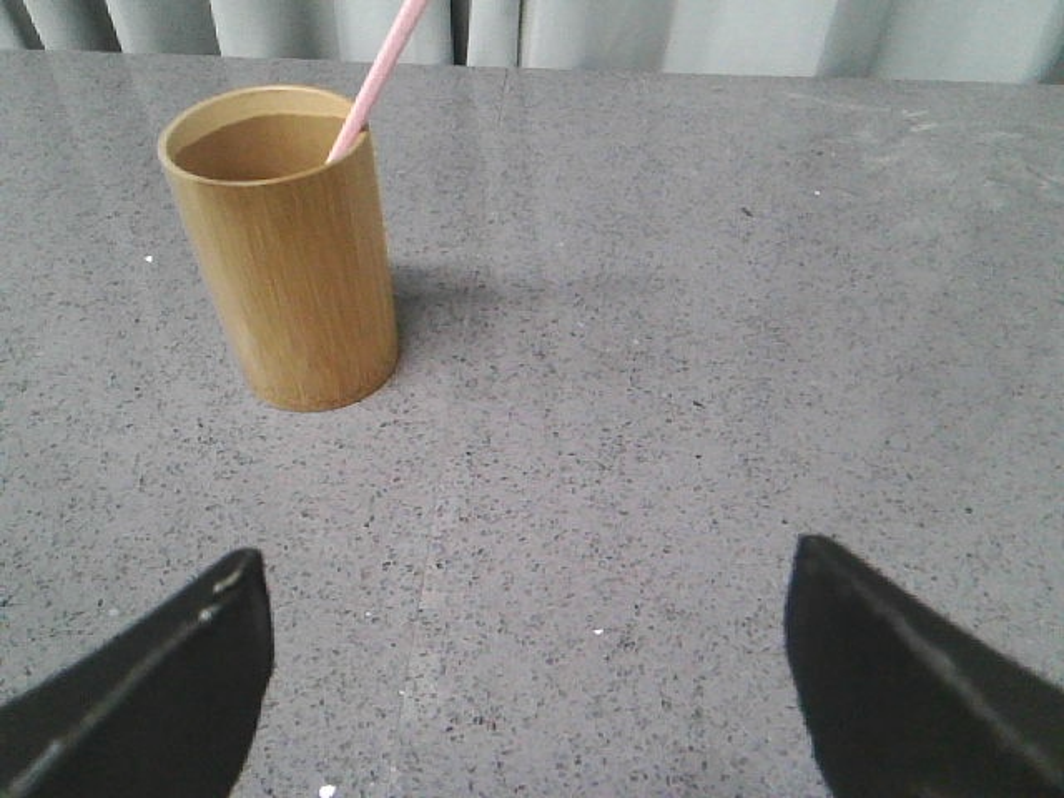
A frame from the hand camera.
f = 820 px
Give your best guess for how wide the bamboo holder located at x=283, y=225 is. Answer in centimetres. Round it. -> Something like 8 centimetres.
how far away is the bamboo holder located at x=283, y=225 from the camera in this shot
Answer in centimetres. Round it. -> 32 centimetres.
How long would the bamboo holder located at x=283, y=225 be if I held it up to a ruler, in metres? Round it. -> I'd say 0.15 metres.
